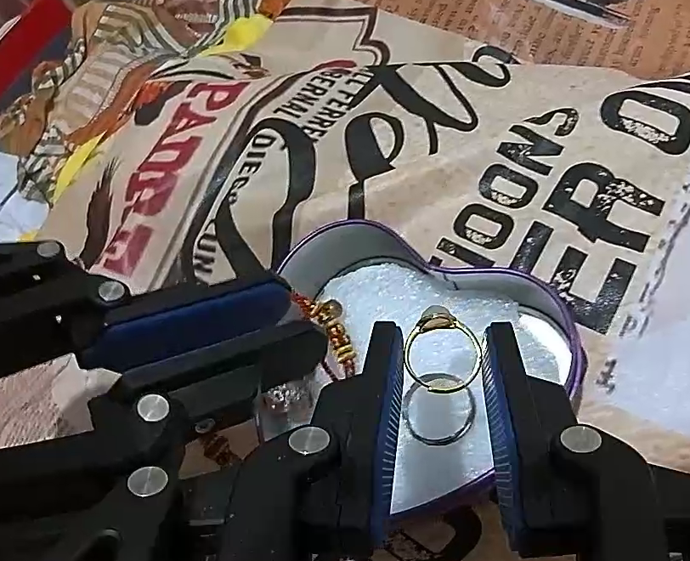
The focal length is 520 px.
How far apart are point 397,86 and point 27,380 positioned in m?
0.249

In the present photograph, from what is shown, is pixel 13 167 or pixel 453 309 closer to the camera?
pixel 453 309

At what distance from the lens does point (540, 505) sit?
7.0 cm

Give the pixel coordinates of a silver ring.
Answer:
[439, 416]

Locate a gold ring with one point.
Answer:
(443, 352)

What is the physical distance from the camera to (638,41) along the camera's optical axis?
292 millimetres

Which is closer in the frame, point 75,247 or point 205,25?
point 75,247

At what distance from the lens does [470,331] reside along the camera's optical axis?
0.511ft

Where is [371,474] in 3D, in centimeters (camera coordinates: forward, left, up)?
(7.8, -0.3, -3.0)

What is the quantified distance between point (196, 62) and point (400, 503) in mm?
303

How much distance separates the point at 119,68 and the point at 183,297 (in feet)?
2.304

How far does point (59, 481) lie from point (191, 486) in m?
0.030

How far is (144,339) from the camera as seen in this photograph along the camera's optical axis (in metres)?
0.123

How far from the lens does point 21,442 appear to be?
206 millimetres

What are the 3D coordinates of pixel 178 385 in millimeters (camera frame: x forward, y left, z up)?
(113, 38, -24)

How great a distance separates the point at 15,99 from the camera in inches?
32.05

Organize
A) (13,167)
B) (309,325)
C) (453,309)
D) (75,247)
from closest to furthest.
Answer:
(309,325), (453,309), (75,247), (13,167)

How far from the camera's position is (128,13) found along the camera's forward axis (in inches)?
29.76

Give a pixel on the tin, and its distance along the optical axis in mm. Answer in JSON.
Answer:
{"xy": [539, 309], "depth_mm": 144}

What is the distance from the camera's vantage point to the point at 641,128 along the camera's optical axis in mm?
177
